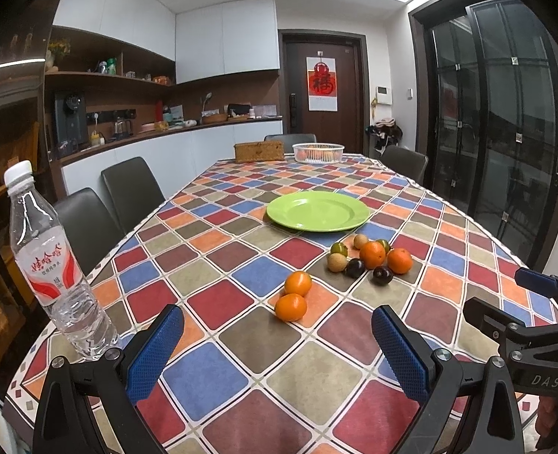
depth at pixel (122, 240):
43.7 centimeters
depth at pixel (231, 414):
14.1 centimeters
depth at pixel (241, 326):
23.5 centimeters
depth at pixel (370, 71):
196.0 centimeters
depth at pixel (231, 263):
34.7 centimeters
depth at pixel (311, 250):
37.0 centimeters
